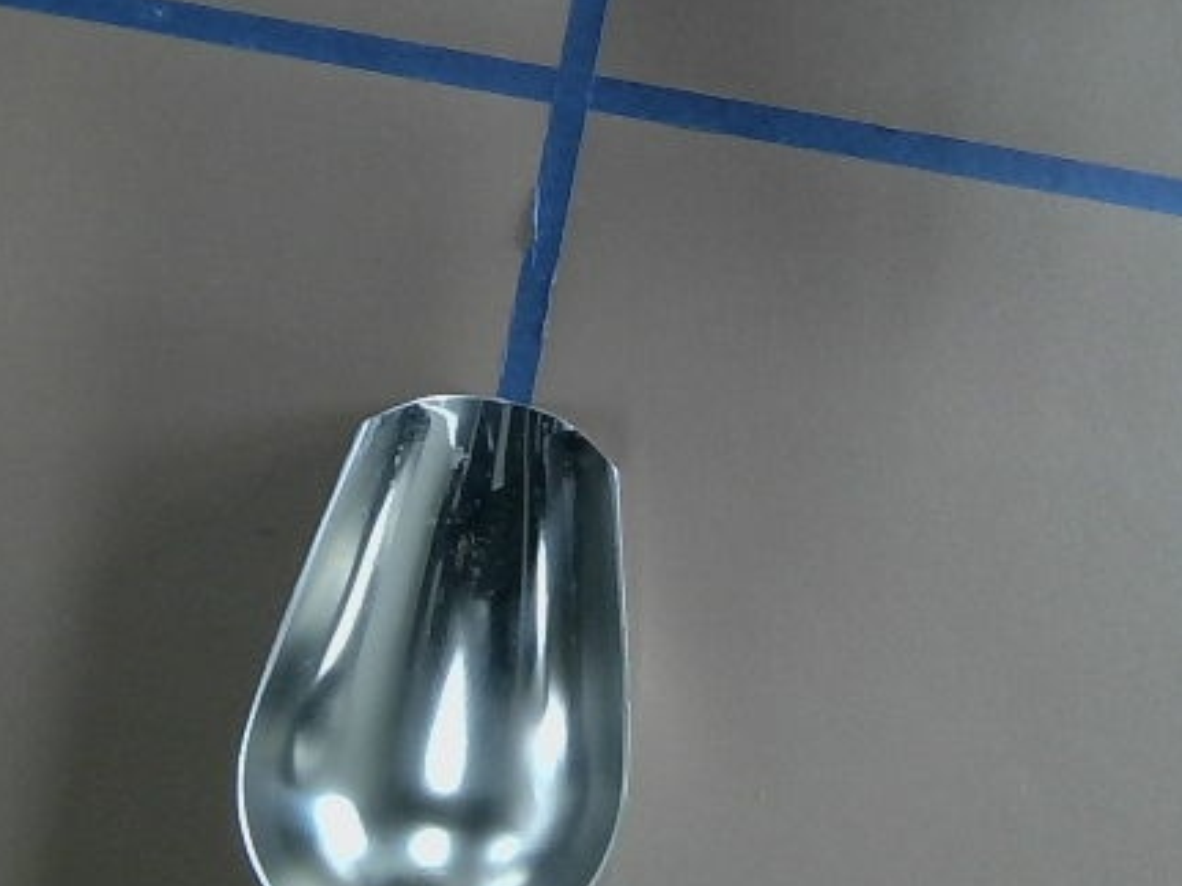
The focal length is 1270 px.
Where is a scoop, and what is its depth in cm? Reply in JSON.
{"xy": [437, 731], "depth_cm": 33.0}
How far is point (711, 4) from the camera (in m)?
0.358
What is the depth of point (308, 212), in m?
0.360
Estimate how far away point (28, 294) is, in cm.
36.1
